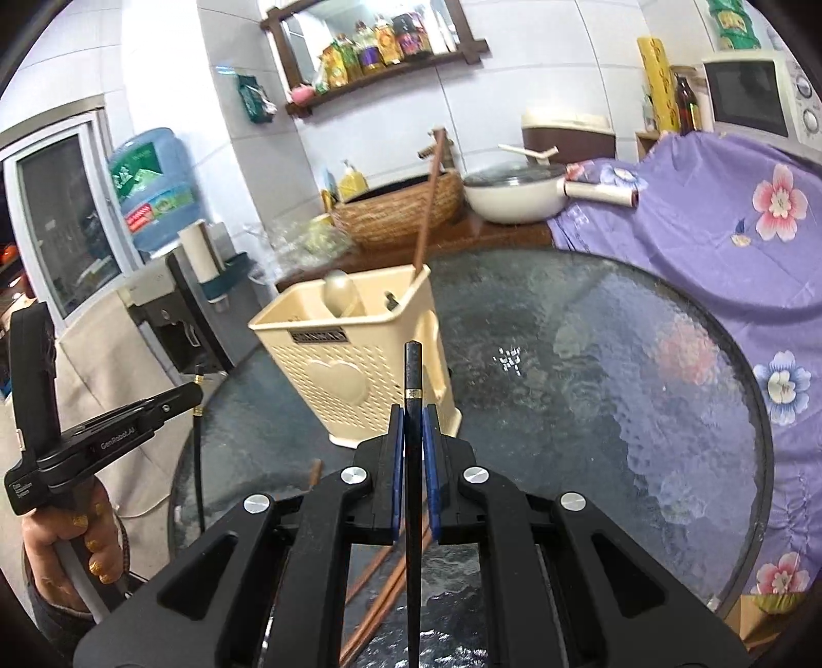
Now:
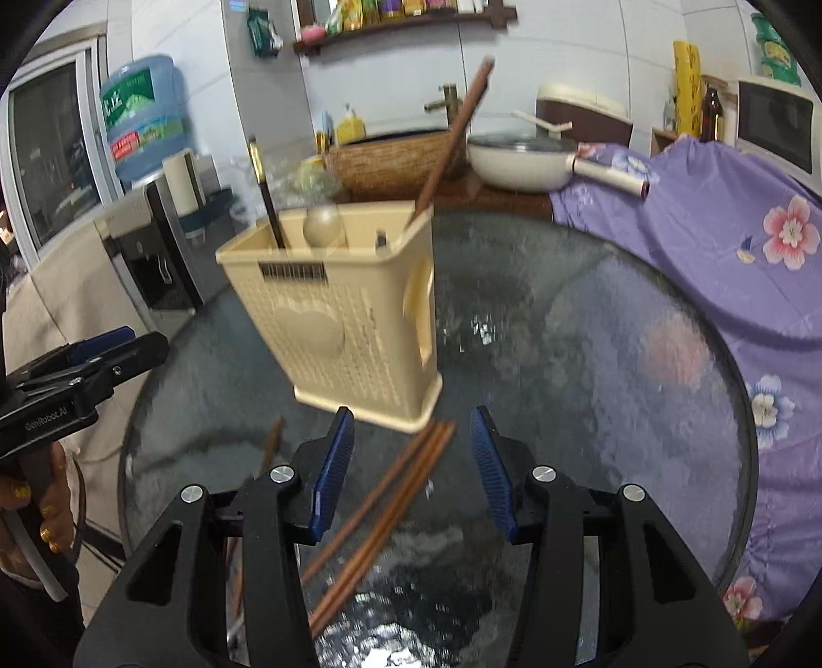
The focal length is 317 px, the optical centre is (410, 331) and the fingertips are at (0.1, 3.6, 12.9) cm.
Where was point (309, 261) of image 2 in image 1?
[330, 324]
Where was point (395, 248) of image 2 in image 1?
[402, 305]
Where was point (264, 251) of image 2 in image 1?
[290, 317]
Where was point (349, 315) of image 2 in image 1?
[370, 367]
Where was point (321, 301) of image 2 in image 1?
[345, 357]
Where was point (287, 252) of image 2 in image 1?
[312, 319]
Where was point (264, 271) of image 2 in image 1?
[292, 336]
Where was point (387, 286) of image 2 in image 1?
[398, 339]
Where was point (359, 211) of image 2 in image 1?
[368, 276]
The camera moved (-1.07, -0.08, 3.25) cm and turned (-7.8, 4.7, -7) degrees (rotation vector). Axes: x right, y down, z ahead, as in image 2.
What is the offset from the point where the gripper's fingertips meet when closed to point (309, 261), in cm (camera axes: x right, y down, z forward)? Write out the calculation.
Same point in image 1: (330, 324)
Lens distortion: small
With the camera's turn undone = (330, 324) rotated by (7.8, -4.7, 7) degrees = (305, 268)
Shift in y = 268 − 261 = 7 px, too small to triangulate
Estimated depth ≈ 15.9 cm
Right of the camera ≈ -5.4 cm
Down from the camera ≈ -3.7 cm
Offset = (right, down, depth) − fingertips = (-5.4, -3.7, 15.9) − (0.1, 3.6, 12.9) = (-5.5, -7.3, 3.0) cm
Between the fingers? no
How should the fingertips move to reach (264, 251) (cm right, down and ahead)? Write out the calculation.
Same point in image 1: (290, 317)
Lens distortion: too large to triangulate
Estimated depth ≈ 23.1 cm
Right of the camera ≈ -11.8 cm
Down from the camera ≈ -6.5 cm
Offset = (right, down, depth) − fingertips = (-11.8, -6.5, 23.1) − (0.1, 3.6, 12.9) = (-11.9, -10.1, 10.2) cm
Between the fingers? no
